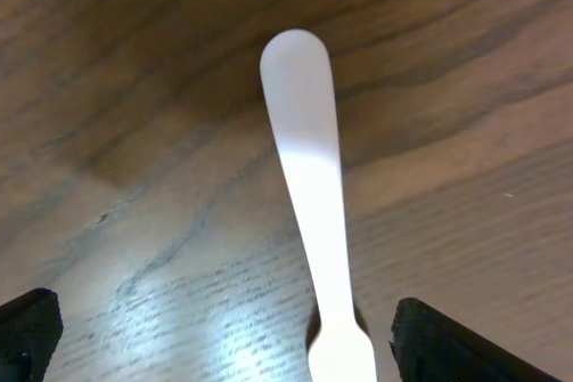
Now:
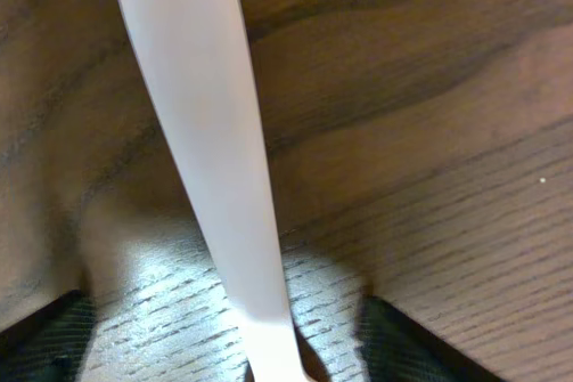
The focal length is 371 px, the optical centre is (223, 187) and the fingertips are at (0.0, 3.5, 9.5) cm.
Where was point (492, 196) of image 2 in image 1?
[477, 205]
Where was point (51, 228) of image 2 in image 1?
[187, 217]
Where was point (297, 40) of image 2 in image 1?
[360, 104]
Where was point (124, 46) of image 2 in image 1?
[255, 98]
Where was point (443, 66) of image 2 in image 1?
[448, 123]
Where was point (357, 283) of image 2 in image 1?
[388, 262]
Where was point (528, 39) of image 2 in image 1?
[498, 109]
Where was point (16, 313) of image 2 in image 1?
[150, 278]
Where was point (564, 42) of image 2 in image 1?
[518, 112]
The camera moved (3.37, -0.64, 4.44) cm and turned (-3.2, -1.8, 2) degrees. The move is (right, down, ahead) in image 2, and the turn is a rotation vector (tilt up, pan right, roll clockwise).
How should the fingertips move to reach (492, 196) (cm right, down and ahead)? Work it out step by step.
In image 1: (477, 205)
Lens distortion: small
Corrected for the turn = (477, 205) rotated by (3.2, 1.8, -2) degrees = (494, 175)
Shift in y = 175 - 196 = -21 px
Pixels from centre = 175 - 187 = -12 px
Depth = (focal length * move down - pixels from centre * move ahead) / shift = (371 * (-0.64) - (-12) * 4.44) / (-21) = (-237.44 - (-53.28)) / (-21) = -184.16 / (-21) = 8.8 cm
Right of the camera = (x - centre x) * depth / focal length = (492 - 223) * 8.8 / 371 = 6.4 cm
Down from the camera = (y - centre y) * depth / focal length = (196 - 187) * 8.8 / 371 = 0.2 cm
From the fingertips = (right, down, depth) - fingertips = (6.4, 0.2, 8.8) - (0.0, 3.5, 9.5) = (6.4, -3.3, -0.7) cm
Between the fingers? no
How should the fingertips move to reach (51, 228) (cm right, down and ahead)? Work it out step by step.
In image 1: (187, 217)
Lens distortion: small
Corrected for the turn = (187, 217) rotated by (3.2, 1.8, -2) degrees = (200, 197)
Shift in x = 200 - 51 = 149 px
Pixels from centre = 200 - 223 = -23 px
Depth = (focal length * move right - pixels from centre * move ahead) / shift = (371 * 3.37 - (-23) * 4.44) / 149 = (1250.27 - (-102.12)) / 149 = 1352.39 / 149 = 9.1 cm
Right of the camera = (x - centre x) * depth / focal length = (51 - 223) * 9.1 / 371 = -4.2 cm
Down from the camera = (y - centre y) * depth / focal length = (228 - 187) * 9.1 / 371 = 1.0 cm
From the fingertips = (right, down, depth) - fingertips = (-4.2, 1.0, 9.1) - (0.0, 3.5, 9.5) = (-4.2, -2.5, -0.4) cm
Between the fingers? no
